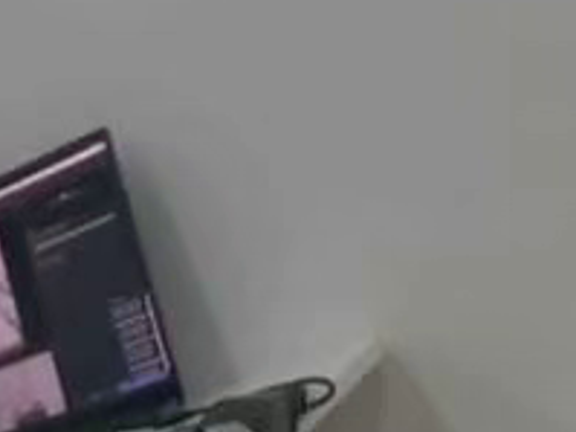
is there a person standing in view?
no, there's nobody in view.

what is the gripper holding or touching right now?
nothing that can be seen

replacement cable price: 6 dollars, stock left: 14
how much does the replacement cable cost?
6 dollars

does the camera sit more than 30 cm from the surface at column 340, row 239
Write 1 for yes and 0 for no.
1

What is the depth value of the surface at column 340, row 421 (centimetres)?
85.6 cm.

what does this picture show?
a tilted, blurry view of a lit screen against a plain pale wall, with a dark object that has a loop on it near the bottom.

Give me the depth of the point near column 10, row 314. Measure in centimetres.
97.7 cm.

